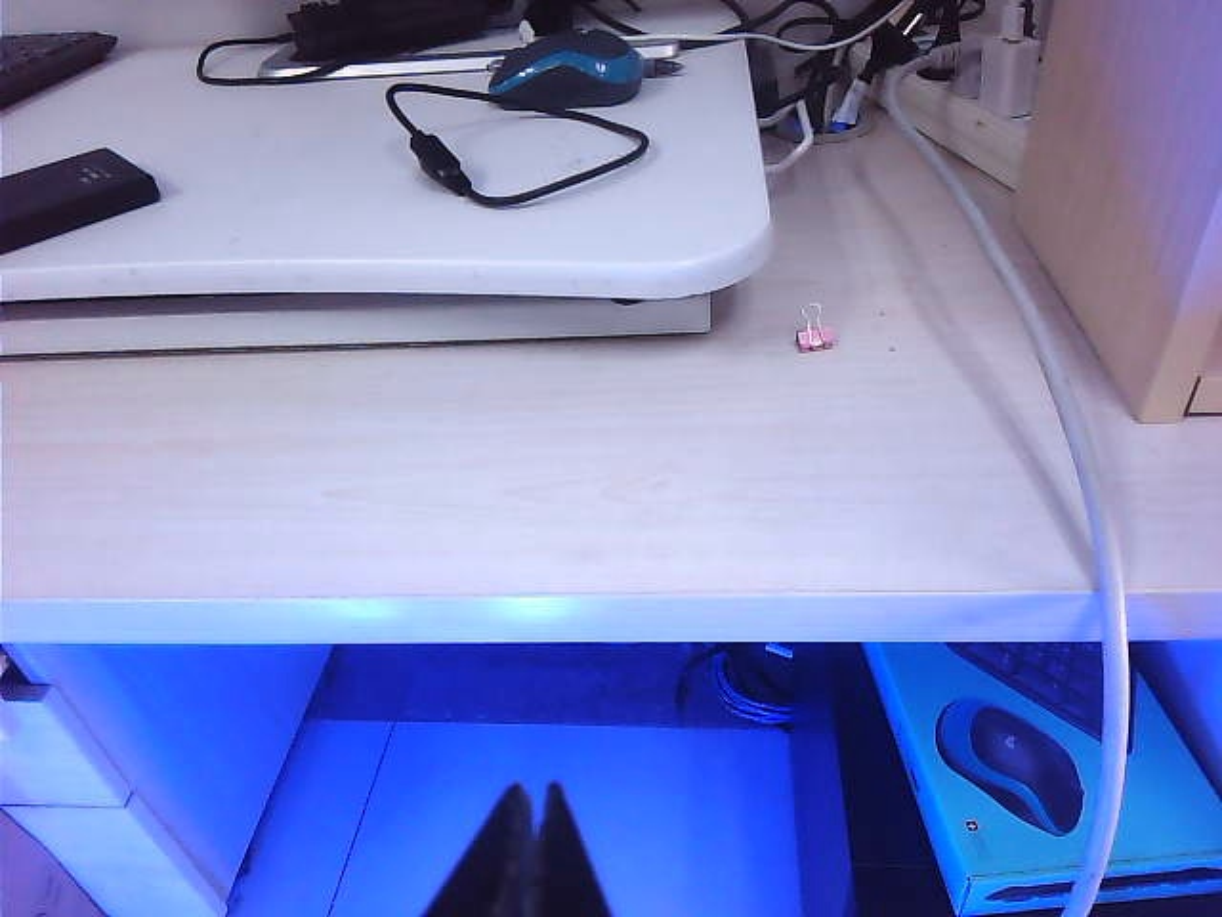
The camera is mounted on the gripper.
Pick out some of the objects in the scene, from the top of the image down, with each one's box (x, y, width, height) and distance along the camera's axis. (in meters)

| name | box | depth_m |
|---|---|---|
| wooden cabinet | [1016, 0, 206, 422] | 0.360 |
| blue computer mouse | [489, 31, 156, 78] | 0.517 |
| black keyboard | [0, 32, 116, 77] | 0.680 |
| white power strip | [850, 44, 181, 145] | 0.525 |
| white cable | [884, 46, 246, 871] | 0.281 |
| white raised desk stand | [0, 46, 769, 309] | 0.439 |
| black cable | [386, 82, 263, 126] | 0.452 |
| black power bank | [0, 149, 160, 103] | 0.447 |
| pink binder clip | [796, 304, 40, 49] | 0.413 |
| black keyboard | [947, 642, 157, 97] | 0.570 |
| blue keyboard mouse box | [867, 644, 355, 271] | 0.516 |
| blue computer mouse | [936, 699, 149, 138] | 0.524 |

